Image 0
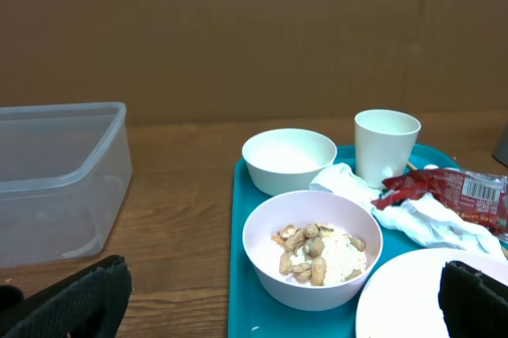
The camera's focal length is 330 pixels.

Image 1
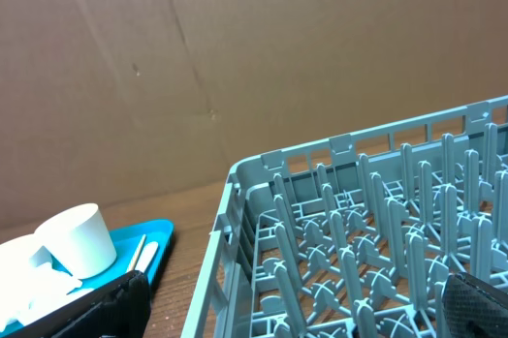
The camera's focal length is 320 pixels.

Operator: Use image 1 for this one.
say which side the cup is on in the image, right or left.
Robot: left
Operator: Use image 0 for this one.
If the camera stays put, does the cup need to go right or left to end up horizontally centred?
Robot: left
